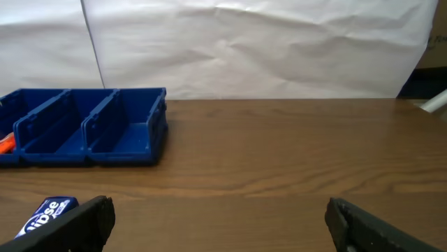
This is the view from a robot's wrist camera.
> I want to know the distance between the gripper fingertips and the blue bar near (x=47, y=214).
26.9 cm
